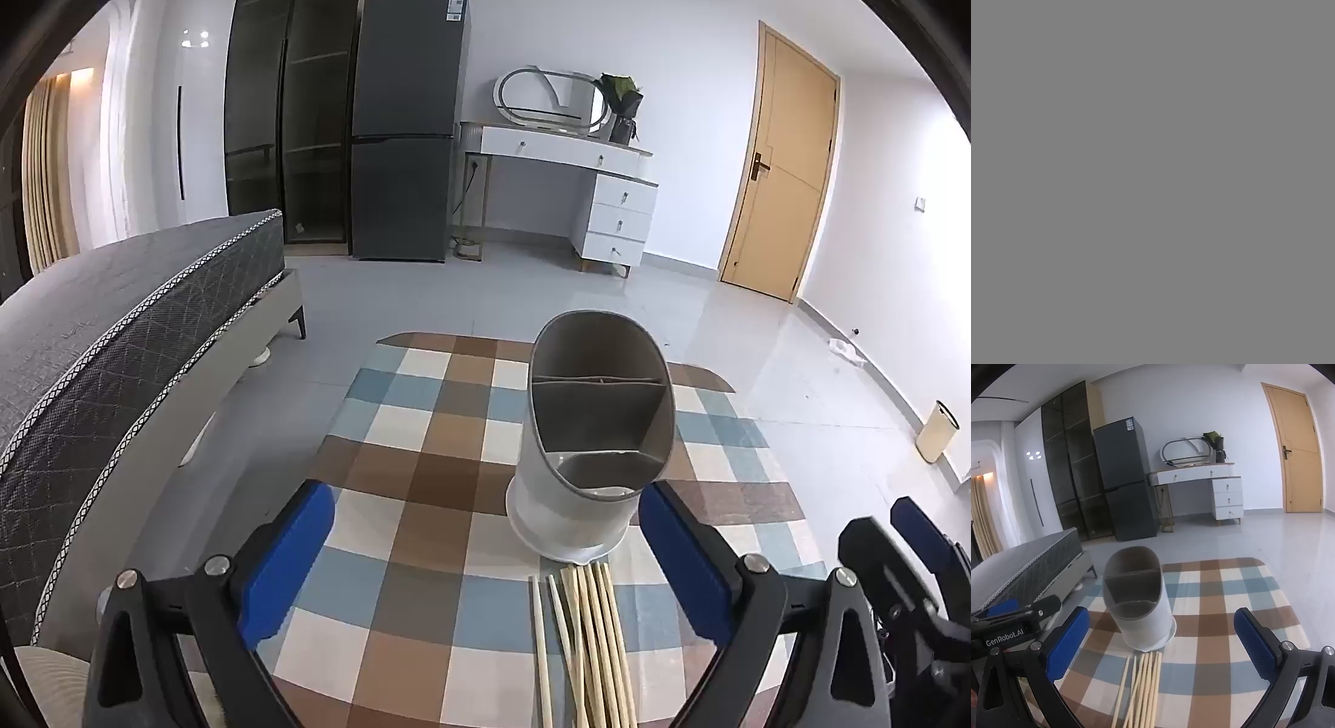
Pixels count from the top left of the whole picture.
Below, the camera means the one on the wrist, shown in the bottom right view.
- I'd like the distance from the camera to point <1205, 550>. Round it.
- approximately 141 cm
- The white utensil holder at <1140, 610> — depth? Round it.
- approximately 27 cm
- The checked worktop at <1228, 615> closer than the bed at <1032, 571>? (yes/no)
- yes
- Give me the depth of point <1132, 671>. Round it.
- approximately 25 cm
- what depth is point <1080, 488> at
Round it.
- approximately 193 cm
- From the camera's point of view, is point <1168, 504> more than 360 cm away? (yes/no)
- no
